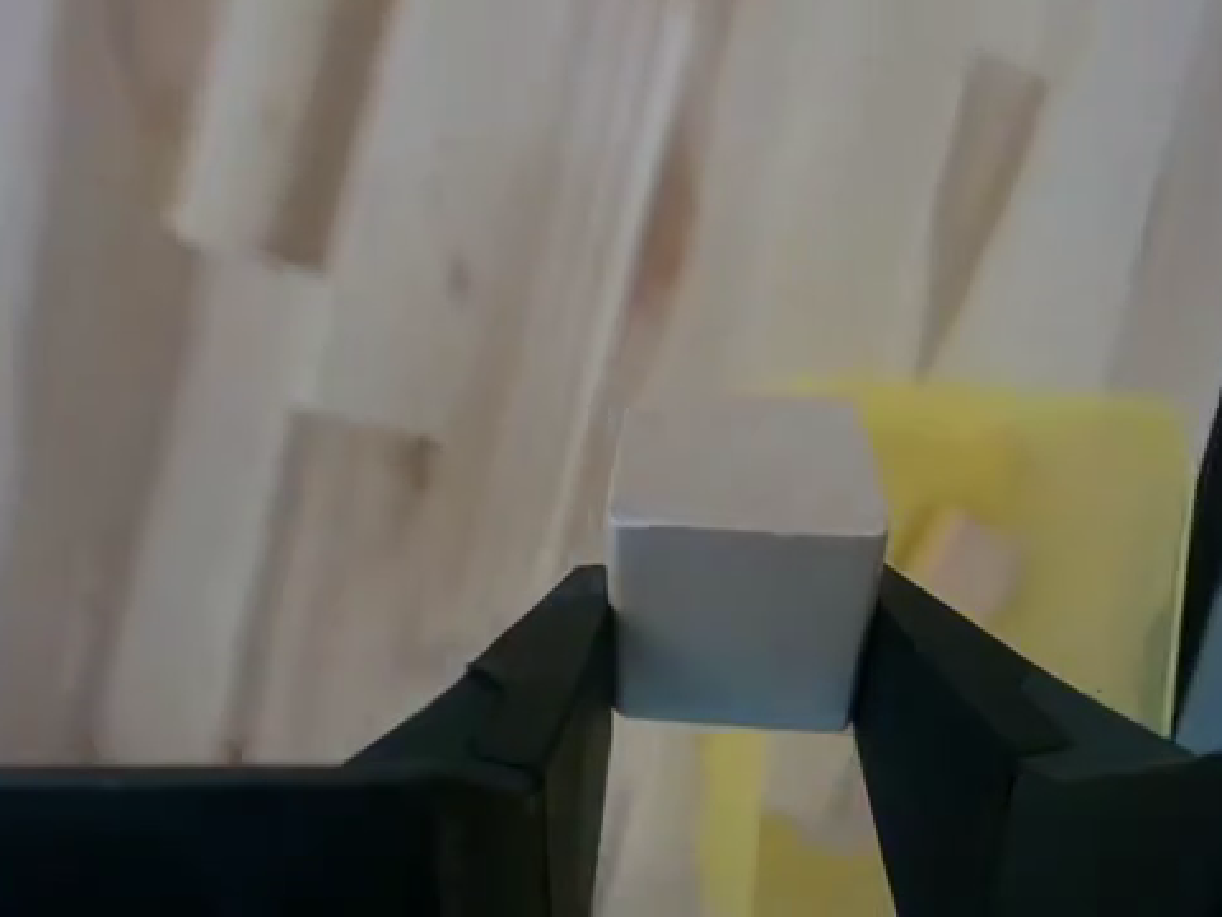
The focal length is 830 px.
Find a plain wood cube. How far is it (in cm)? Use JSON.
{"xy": [747, 510], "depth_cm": 8.5}
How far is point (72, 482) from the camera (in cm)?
23.1
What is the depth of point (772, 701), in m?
0.09
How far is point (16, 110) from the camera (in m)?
0.22
